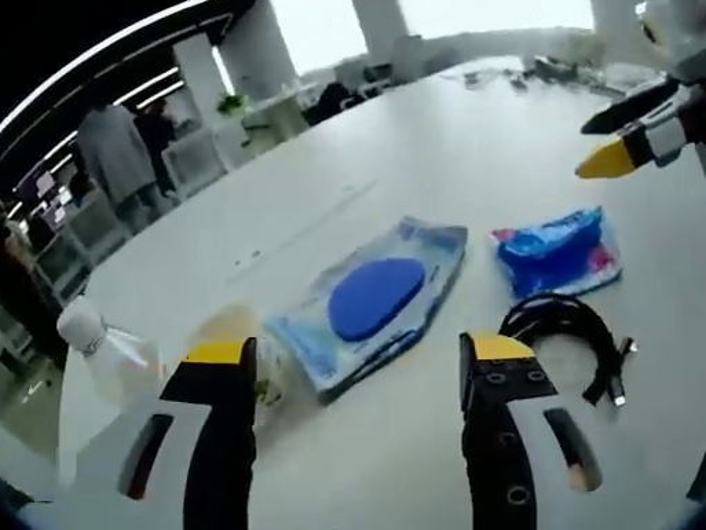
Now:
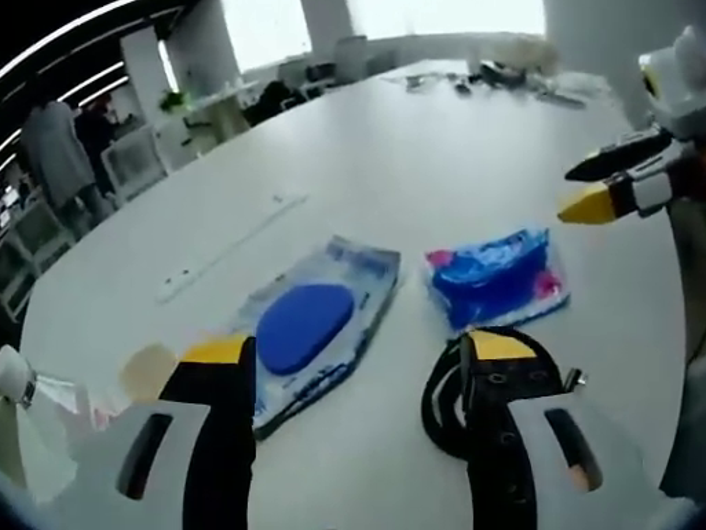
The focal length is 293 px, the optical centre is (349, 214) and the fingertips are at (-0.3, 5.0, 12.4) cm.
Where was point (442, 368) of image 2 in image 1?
[510, 330]
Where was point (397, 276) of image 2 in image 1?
[464, 250]
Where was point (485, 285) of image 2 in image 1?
[545, 258]
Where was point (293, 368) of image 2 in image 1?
[365, 334]
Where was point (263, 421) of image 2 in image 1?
[332, 384]
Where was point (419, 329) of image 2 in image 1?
[486, 297]
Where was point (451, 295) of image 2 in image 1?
[515, 266]
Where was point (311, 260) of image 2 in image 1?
[382, 239]
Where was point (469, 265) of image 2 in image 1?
[530, 241]
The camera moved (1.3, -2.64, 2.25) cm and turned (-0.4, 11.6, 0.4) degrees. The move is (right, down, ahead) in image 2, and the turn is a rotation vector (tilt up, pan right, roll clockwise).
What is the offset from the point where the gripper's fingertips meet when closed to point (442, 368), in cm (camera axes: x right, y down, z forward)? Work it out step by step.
Same point in image 1: (510, 330)
Lens distortion: large, but it has little effect on this depth
With the camera's turn undone = (510, 330) rotated by (0.4, -11.6, -0.4) degrees = (440, 317)
Disparity in y = 317 - 368 = -51 px
Pixels from centre = 317 - 214 = 103 px
Depth = (focal length * move down - pixels from centre * move ahead) / disparity = (293 * (-2.64) - 103 * 2.25) / (-51) = (-773.52 - 231.75) / (-51) = -1005.27 / (-51) = 19.7 cm
Right of the camera ~ 7.2 cm
Down from the camera ~ 11.9 cm
From the fingertips = (right, down, depth) - fingertips = (7.2, 11.9, 19.7) - (-0.3, 5.0, 12.4) = (7.5, 6.9, 7.3) cm
Would closing now pinch that exact spot? no
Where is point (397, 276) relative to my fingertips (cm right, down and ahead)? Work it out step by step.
Same point in image 1: (464, 250)
Lens distortion: small
With the camera's turn undone = (464, 250) rotated by (0.4, -11.6, -0.4) degrees = (400, 245)
Disparity in y = 245 - 276 = -31 px
Pixels from centre = 245 - 214 = 31 px
Depth = (focal length * move down - pixels from centre * move ahead) / disparity = (293 * (-2.64) - 31 * 2.25) / (-31) = (-773.52 - 69.75) / (-31) = -843.27 / (-31) = 27.2 cm
Right of the camera ~ 4.5 cm
Down from the camera ~ 5.9 cm
From the fingertips = (right, down, depth) - fingertips = (4.5, 5.9, 27.2) - (-0.3, 5.0, 12.4) = (4.8, 0.9, 14.8) cm
Would closing now pinch that exact spot? no
